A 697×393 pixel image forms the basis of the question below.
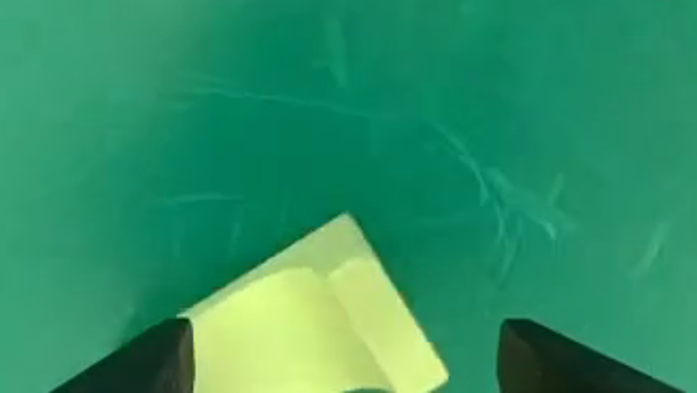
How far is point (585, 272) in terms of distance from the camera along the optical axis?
0.16 m

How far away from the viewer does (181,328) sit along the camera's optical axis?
99 millimetres

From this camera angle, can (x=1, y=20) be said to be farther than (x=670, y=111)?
No

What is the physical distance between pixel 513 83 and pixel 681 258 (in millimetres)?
58

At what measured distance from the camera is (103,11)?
13.4 cm

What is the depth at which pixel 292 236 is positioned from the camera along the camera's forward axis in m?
0.15

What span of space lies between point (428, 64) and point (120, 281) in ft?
0.26

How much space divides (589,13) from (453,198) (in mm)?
47

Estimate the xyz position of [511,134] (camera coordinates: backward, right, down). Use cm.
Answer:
(-15.2, 3.4, -1.3)

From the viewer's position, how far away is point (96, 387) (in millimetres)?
76

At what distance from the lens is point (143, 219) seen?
143 mm

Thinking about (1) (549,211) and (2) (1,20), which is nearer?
(2) (1,20)

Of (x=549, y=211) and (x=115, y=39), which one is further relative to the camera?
(x=549, y=211)

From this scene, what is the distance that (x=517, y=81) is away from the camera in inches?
5.89

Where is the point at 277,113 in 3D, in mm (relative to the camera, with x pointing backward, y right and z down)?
(-144, -15, -17)

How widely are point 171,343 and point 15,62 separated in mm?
75

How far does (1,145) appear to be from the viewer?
0.14m
